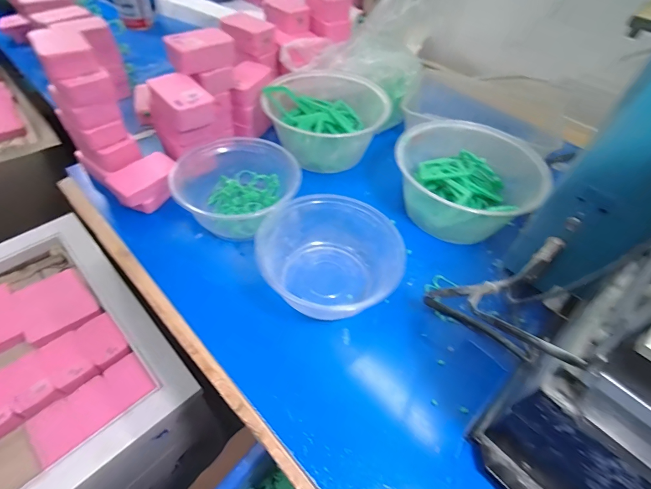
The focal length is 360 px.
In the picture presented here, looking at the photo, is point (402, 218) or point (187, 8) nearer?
point (402, 218)

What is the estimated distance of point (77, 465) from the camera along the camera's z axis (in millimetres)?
386

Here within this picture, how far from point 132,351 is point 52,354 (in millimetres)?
101

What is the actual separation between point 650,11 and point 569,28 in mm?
382

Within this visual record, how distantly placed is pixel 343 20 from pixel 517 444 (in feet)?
1.859

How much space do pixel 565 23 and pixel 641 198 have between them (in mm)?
483

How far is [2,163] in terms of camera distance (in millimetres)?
611

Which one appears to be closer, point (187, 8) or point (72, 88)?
point (72, 88)

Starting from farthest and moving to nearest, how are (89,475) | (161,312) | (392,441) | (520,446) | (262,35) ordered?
(262,35)
(89,475)
(161,312)
(392,441)
(520,446)

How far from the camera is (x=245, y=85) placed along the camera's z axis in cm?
46.8

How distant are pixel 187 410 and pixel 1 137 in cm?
67.5

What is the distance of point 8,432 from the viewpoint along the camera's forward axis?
1.402 ft

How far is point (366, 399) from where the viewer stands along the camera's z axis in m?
0.300

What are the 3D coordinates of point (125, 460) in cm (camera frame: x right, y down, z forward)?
(-23.0, 24.8, 41.2)

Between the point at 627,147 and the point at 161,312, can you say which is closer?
the point at 627,147

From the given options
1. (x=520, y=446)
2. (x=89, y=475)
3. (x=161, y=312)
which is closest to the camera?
(x=520, y=446)

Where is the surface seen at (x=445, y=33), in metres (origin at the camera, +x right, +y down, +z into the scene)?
(0.243, -0.429, 0.728)

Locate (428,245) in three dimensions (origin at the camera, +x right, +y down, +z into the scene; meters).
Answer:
(0.122, 0.001, 0.425)

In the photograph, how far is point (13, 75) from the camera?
30.79 inches

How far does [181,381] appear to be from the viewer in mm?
443

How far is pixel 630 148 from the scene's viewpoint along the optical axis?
0.827 ft

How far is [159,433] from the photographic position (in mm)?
441

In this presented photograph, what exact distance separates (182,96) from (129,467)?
44.0 cm
